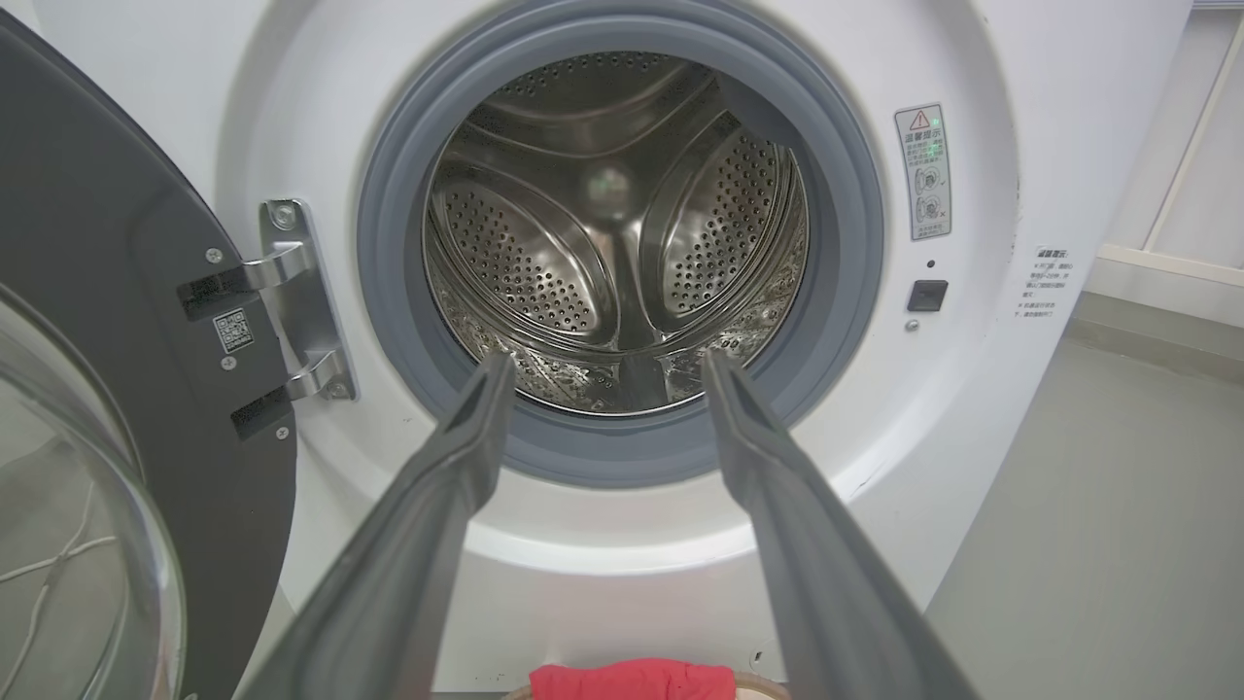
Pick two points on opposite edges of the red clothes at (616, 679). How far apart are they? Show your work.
Real size: about 17.9 cm
Endpoints: (529, 679), (734, 679)
Size in the image = 734 - 529 = 205 px
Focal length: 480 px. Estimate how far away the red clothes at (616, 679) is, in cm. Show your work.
Depth = focal length * real size / size in the image = 480 * 17.9 / 205 = 41.9 cm
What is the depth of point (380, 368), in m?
0.345
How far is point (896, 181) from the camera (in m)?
0.291
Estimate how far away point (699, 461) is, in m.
0.386
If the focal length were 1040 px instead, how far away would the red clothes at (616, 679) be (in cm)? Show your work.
Depth = focal length * real size / size in the image = 1040 * 17.9 / 205 = 90.8 cm
